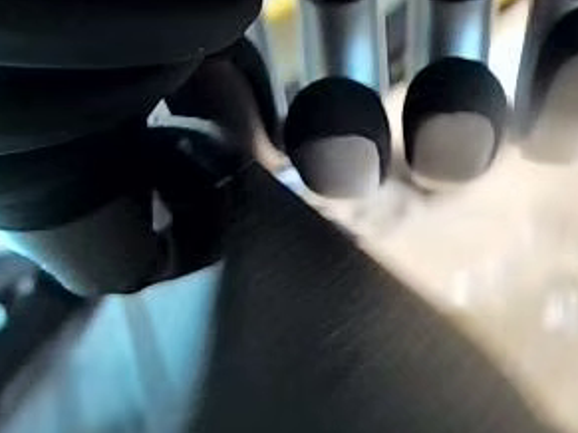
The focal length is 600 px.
Q: I'm trying to tell which is farther from the camera, pixel (86,60) or pixel (102,390).
A: Pixel (102,390).
Q: Need the closer of pixel (249,185) and pixel (112,98) to the camera.
A: Pixel (112,98).
Q: I'm checking: pixel (265,257) further than 6.5 centimeters from the camera?
A: Yes.
Q: Distance from camera to pixel (211,348): does it exceed 3.6 centimeters?
A: Yes.
Q: what is distance of pixel (187,144) to the camera
Use cm.
A: 9.4 centimeters.
Q: What is the true 3D distance from pixel (86,60) to pixel (211,348)? Use cm.
A: 4.7 centimeters.
